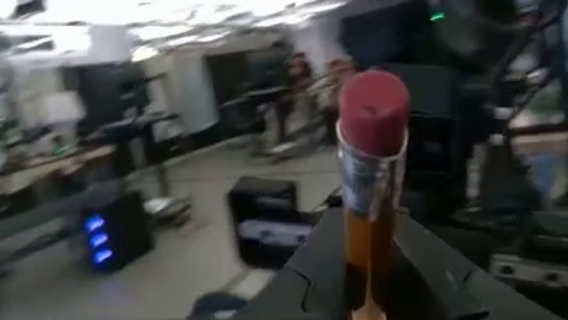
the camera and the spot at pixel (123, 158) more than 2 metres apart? Yes.
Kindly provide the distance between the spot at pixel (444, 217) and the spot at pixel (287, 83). 5.21 metres.
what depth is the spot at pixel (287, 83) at 5.34 metres.
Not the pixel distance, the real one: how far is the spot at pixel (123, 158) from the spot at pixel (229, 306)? 3.74 metres.
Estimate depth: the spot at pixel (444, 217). 0.21 metres.
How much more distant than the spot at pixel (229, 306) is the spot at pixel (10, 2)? 3.66 metres.
